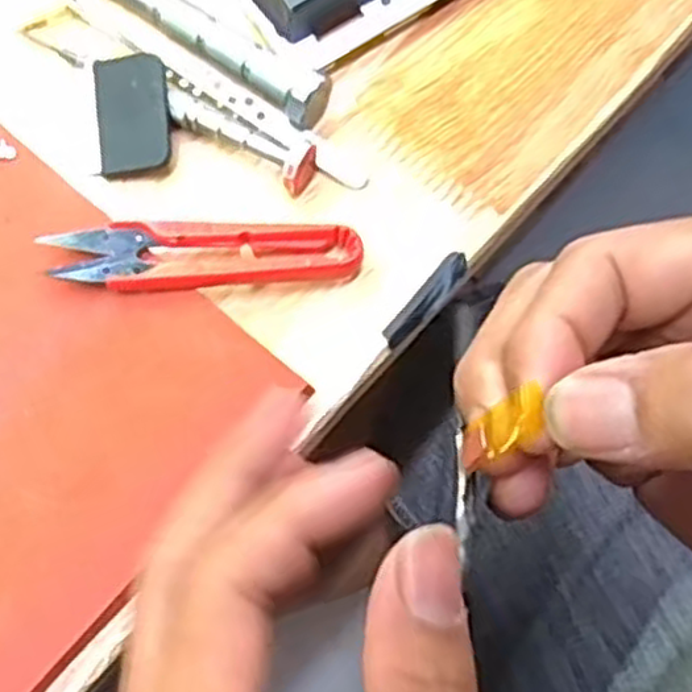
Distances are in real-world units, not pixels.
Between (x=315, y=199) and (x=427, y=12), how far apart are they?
82 mm

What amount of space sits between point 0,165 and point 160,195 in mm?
55

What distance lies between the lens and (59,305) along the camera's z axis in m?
0.286

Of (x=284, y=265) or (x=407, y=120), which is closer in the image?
(x=284, y=265)

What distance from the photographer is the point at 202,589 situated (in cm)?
16.1

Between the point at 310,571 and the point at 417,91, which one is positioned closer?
the point at 310,571

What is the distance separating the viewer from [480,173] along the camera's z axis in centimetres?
31.8

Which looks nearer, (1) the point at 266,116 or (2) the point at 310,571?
(2) the point at 310,571

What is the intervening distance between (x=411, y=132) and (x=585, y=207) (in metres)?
0.915

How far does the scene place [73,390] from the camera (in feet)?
0.907

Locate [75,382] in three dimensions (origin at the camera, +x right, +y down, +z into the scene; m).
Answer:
(-0.087, 0.012, 0.278)

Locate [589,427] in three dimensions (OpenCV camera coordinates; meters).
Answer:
(0.047, 0.016, 0.172)

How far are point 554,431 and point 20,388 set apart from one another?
0.177 metres

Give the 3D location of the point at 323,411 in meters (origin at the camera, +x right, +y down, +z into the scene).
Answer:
(-0.008, 0.022, 0.287)

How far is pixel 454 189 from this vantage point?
0.315 m

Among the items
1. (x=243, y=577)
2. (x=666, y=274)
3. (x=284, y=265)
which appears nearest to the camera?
(x=243, y=577)

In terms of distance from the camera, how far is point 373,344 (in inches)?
11.60

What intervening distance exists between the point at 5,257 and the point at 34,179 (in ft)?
0.100

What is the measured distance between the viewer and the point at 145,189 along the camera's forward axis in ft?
1.013

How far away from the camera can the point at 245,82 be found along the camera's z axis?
31.5 cm

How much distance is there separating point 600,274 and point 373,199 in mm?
136

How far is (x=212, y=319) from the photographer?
289 millimetres

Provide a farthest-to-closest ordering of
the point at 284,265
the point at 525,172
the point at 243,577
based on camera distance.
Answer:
the point at 525,172
the point at 284,265
the point at 243,577
